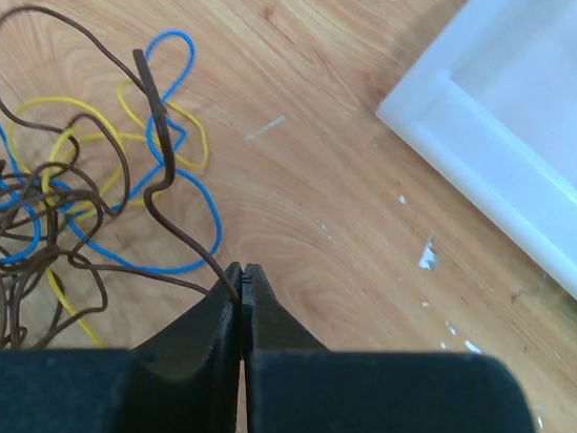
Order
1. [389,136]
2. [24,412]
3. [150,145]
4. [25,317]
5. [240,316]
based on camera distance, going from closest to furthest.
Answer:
[24,412], [240,316], [25,317], [150,145], [389,136]

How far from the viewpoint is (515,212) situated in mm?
178

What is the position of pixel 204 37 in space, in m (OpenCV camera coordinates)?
(-0.042, -0.088, 0.220)

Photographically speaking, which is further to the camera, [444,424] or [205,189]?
[205,189]

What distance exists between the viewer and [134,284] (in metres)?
0.180

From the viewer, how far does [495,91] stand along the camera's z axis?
0.234 m

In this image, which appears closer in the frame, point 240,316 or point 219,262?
point 240,316

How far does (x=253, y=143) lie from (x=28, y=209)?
9.9 centimetres

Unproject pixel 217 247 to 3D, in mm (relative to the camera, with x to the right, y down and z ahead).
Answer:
(-30, 13, 190)

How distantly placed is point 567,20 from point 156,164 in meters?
0.237

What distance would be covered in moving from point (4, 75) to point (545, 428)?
27.9cm

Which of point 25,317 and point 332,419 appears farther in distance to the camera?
point 25,317

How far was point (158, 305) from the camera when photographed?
17.9cm

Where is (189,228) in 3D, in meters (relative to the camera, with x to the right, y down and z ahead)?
(-0.042, 0.005, 0.190)

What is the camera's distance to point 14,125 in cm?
19.2

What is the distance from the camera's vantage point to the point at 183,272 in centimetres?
18.4

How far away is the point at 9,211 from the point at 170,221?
0.060 meters

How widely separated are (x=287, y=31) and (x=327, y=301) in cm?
13.6

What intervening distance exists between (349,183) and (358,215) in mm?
16

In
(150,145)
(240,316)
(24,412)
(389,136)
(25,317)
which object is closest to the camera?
(24,412)

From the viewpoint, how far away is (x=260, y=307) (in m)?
0.103

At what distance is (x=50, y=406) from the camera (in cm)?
3.1

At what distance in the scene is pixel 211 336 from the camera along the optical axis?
0.086m
